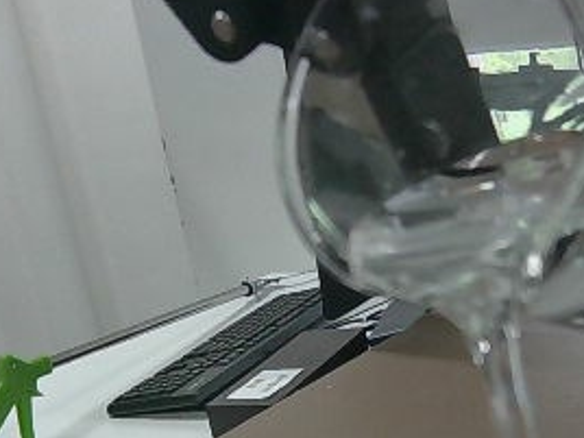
Say the depth of pixel <44, 73>.
[A] 2.61 metres [B] 5.48 metres [C] 3.78 metres
[A]
Give the depth of pixel <86, 53> relative to the camera.
[A] 1.35 metres [B] 2.52 metres
[B]
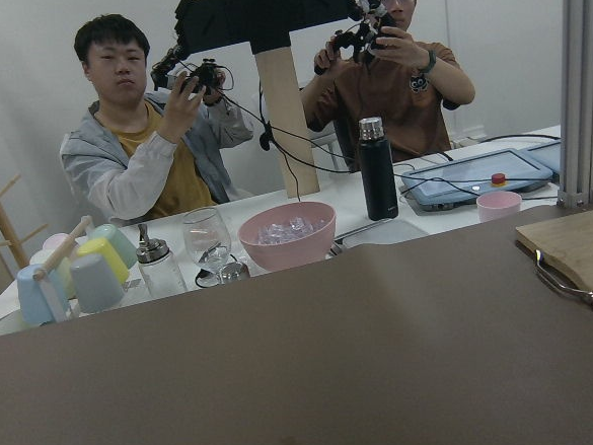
Say the depth of pixel <383, 436>.
[A] 0.16 metres [B] 0.68 metres [C] 0.42 metres [D] 0.25 metres
[C]
Give the depth of pixel <195, 158> relative to the camera.
[A] 0.93 metres [B] 1.54 metres [C] 2.54 metres
[B]
